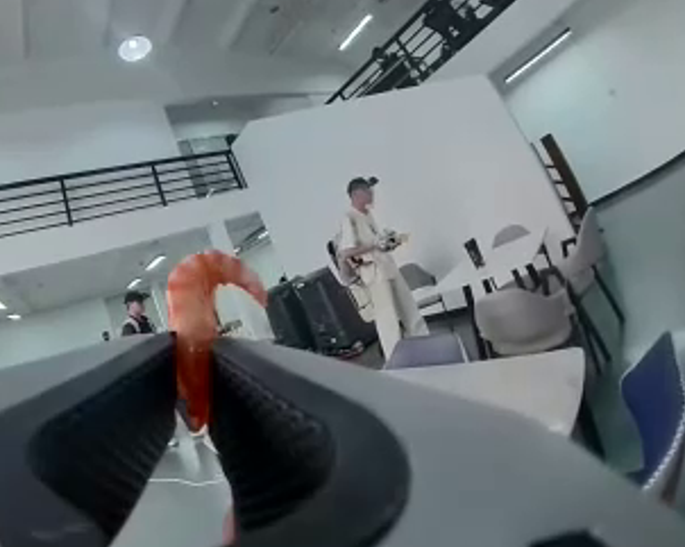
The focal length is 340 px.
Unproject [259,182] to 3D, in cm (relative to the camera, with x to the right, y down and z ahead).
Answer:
(-133.3, -150.0, 555.2)

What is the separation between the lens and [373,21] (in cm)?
727.4

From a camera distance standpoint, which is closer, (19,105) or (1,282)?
(19,105)

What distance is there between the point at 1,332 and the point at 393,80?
9961mm

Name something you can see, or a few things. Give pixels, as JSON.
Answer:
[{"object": "orange shrimp", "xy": [198, 323]}]

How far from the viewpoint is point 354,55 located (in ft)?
27.88

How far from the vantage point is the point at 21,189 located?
131.04 inches

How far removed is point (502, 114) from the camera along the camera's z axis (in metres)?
3.07

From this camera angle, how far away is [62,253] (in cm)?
362.6

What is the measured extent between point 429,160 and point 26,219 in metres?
5.30

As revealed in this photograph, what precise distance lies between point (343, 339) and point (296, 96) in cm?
584.4

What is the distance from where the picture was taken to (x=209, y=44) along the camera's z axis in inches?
230.25

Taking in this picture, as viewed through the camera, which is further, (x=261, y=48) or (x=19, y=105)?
(x=261, y=48)

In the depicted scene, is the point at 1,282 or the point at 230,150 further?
the point at 230,150

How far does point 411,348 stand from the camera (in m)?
1.47

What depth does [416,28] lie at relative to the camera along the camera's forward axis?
15.879 ft

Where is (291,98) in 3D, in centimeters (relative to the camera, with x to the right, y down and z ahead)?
(-99.7, -409.2, 747.3)

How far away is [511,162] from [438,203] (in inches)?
32.85
